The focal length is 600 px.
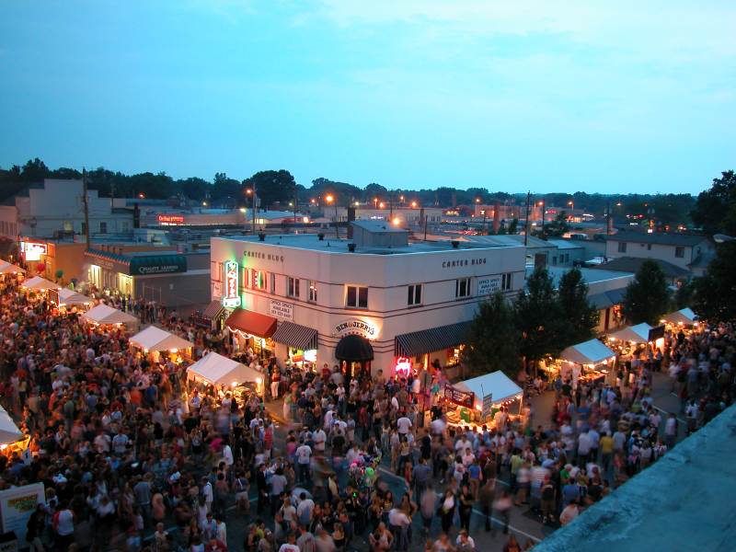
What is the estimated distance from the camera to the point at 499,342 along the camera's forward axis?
23266 mm

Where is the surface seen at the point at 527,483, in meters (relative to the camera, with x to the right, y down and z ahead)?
(3.93, 5.10, 14.73)

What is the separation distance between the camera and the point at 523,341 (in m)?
25.7

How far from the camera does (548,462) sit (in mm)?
14539

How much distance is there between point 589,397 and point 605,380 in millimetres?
5377

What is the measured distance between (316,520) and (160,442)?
749 cm

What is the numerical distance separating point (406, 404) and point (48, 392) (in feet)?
41.9

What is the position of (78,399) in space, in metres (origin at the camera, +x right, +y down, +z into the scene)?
(-8.87, 3.79, 18.34)

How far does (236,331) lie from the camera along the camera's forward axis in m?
29.8

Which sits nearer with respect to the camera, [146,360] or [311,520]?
[311,520]

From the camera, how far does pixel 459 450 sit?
15.2 meters

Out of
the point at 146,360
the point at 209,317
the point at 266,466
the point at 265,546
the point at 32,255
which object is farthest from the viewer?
the point at 32,255

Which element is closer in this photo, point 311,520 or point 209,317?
point 311,520

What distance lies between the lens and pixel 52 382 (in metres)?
20.7

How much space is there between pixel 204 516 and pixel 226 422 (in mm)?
5444

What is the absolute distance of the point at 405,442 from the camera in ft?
54.1

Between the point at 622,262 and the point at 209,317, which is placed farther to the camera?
the point at 622,262

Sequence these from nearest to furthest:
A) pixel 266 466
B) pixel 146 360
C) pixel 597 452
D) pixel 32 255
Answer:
pixel 266 466
pixel 597 452
pixel 146 360
pixel 32 255

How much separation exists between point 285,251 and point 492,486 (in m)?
16.2

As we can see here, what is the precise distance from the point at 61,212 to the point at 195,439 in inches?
2159

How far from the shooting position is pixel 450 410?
20547 mm

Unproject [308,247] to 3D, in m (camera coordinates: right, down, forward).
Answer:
(-2.92, -1.43, 29.45)

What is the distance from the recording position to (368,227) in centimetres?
3042
